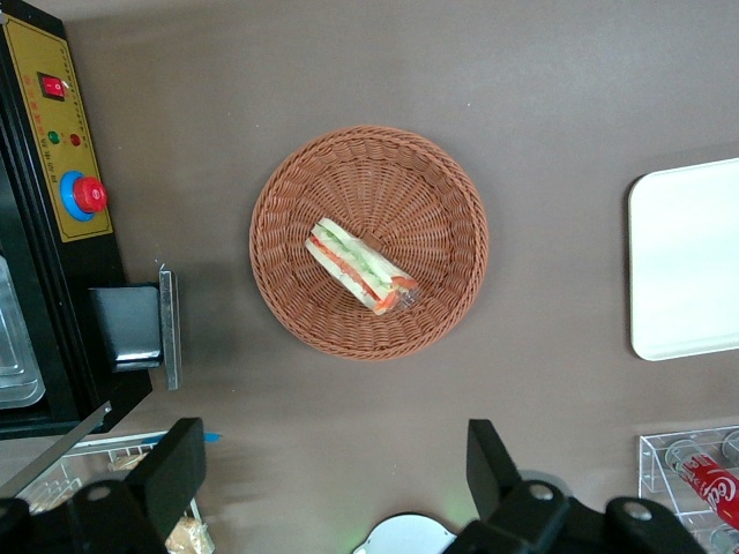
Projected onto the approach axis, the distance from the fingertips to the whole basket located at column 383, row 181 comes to 42.7 centimeters.
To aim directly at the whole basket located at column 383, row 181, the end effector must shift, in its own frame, up.
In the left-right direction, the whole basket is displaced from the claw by 2.9 centimeters right.
